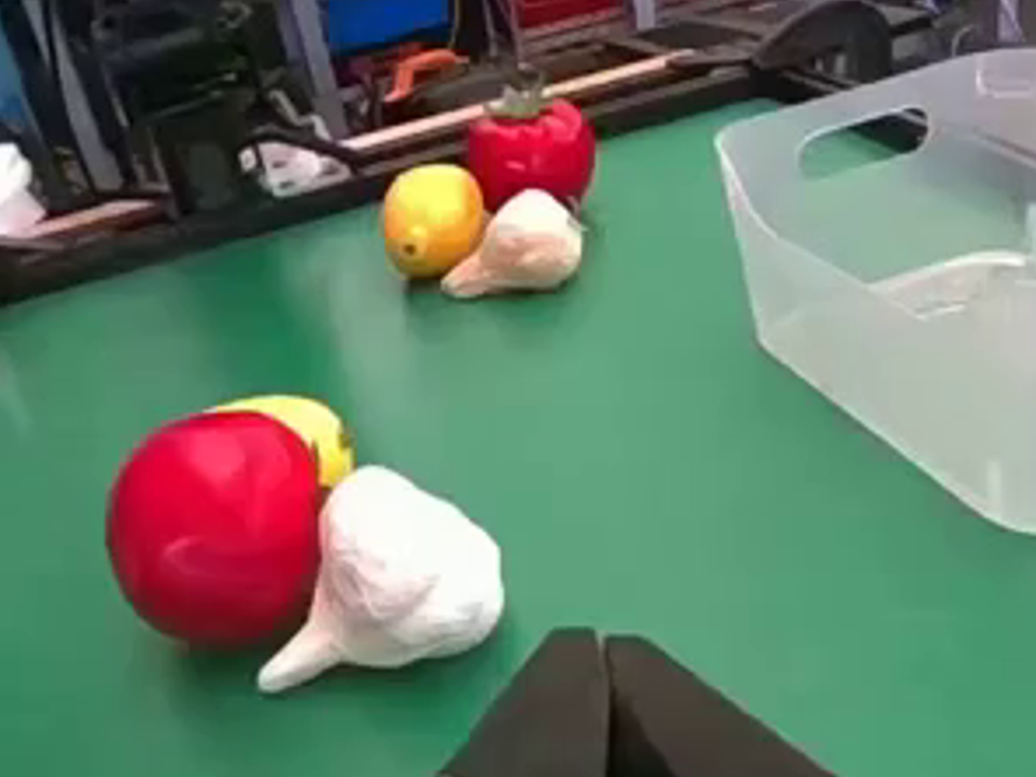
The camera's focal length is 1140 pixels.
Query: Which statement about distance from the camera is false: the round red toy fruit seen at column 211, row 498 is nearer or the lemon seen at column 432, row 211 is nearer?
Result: the lemon is nearer
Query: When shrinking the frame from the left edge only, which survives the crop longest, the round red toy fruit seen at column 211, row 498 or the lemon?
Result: the lemon
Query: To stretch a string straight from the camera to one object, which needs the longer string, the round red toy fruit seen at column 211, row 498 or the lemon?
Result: the lemon
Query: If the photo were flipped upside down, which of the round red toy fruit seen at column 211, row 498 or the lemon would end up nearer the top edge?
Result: the round red toy fruit
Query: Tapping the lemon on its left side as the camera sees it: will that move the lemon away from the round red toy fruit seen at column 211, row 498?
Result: yes
